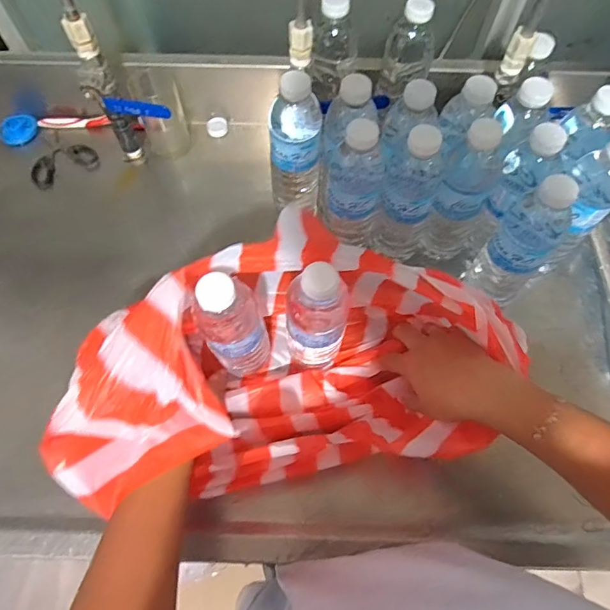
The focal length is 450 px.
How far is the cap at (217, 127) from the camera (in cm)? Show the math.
Edges: (217, 116), (217, 139)
True size ~ 3.6 cm
Size in pixels = 139 - 116 = 23 px
Distance = focal length * true size / size in pixels = 450 * 3.6 / 23 = 70.4 cm
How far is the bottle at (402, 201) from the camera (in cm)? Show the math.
Edges: (430, 123), (386, 255)
True size ~ 15.8 cm
Size in pixels = sqrt((430 - 386)**2 + (255 - 123)**2) = 139 px
Distance = focal length * true size / size in pixels = 450 * 15.8 / 139 = 51.2 cm
